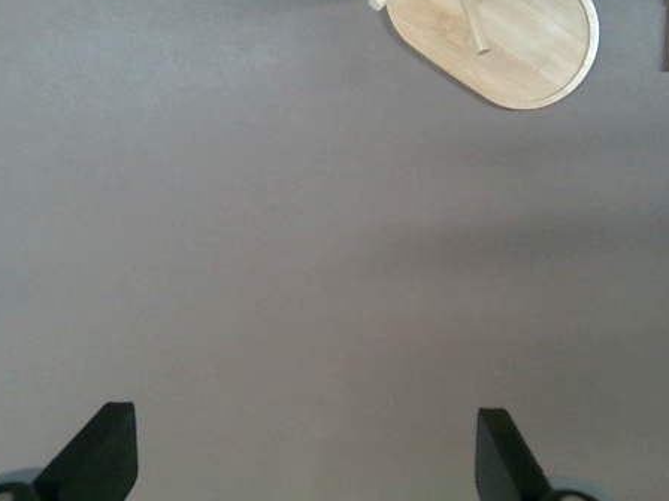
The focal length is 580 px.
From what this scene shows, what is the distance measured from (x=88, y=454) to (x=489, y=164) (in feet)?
1.714

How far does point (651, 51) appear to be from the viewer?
553mm

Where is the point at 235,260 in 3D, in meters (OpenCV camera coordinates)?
(-0.106, 0.010, 0.620)

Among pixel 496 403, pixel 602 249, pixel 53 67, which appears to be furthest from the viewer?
pixel 496 403

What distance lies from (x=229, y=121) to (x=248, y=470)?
15.83 inches

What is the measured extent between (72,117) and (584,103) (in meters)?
0.517

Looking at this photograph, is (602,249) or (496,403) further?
(496,403)

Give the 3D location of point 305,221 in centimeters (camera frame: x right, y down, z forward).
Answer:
(-3.0, -3.1, 60.7)

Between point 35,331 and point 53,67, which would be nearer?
point 53,67

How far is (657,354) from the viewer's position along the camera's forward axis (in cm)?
63.9

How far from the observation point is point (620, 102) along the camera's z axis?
22.32 inches

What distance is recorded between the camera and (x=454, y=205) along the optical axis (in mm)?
599

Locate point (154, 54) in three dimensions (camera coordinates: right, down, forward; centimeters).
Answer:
(-17.8, -19.5, 56.4)

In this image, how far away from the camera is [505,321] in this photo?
0.632 meters

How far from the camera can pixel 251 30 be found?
1.825 ft

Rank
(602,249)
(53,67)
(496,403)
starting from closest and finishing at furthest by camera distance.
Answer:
1. (53,67)
2. (602,249)
3. (496,403)

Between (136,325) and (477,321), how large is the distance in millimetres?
373

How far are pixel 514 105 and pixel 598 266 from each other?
0.198 metres

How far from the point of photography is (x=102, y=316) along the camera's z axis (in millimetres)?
640

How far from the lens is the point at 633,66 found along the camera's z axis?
55.7 centimetres

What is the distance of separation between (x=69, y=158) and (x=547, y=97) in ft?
1.598

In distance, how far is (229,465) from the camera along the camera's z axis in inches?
27.07

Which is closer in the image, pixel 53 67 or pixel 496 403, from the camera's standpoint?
pixel 53 67
